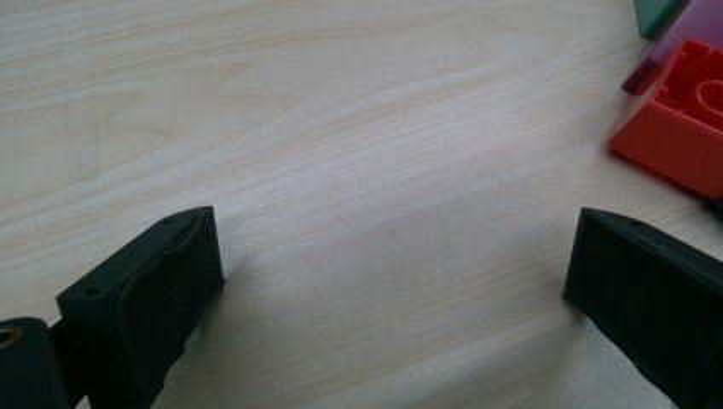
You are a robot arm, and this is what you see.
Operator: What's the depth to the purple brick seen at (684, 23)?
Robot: 0.110 metres
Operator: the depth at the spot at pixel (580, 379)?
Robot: 0.089 metres
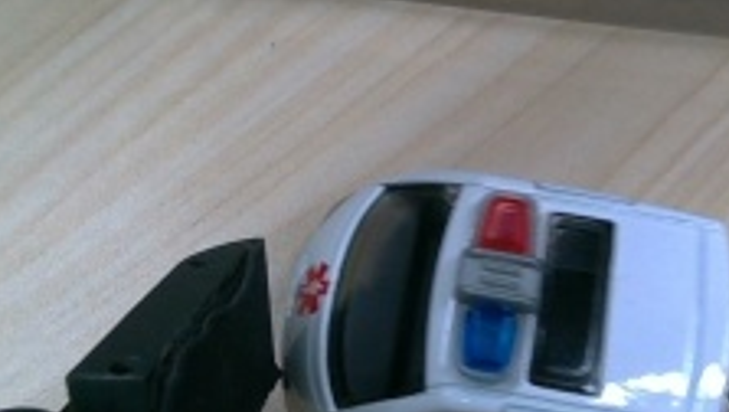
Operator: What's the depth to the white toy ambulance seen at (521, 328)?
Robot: 0.074 metres
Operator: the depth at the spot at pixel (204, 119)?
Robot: 0.137 metres
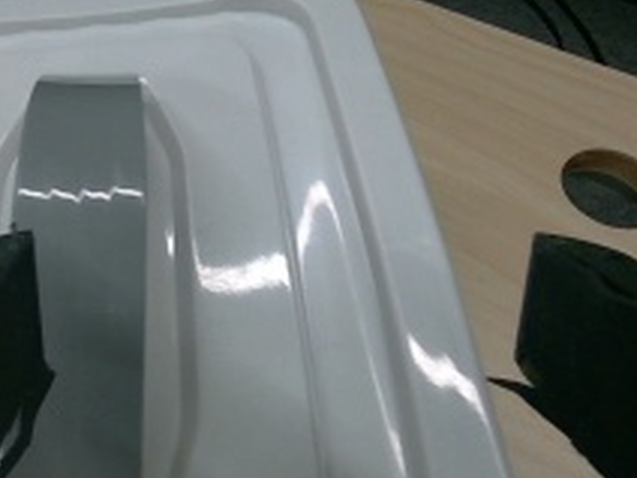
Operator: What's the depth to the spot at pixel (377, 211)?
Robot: 0.167 metres
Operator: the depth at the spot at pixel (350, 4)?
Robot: 0.209 metres
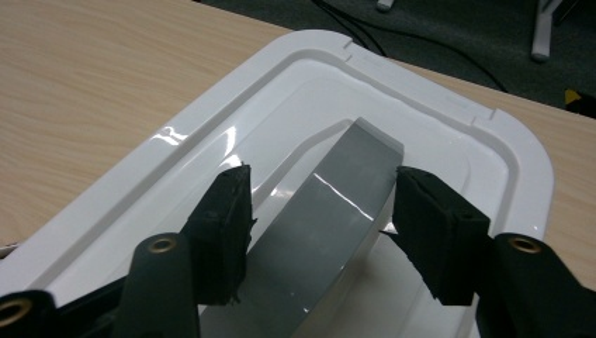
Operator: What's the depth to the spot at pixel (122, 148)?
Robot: 0.295 metres
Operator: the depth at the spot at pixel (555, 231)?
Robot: 0.274 metres
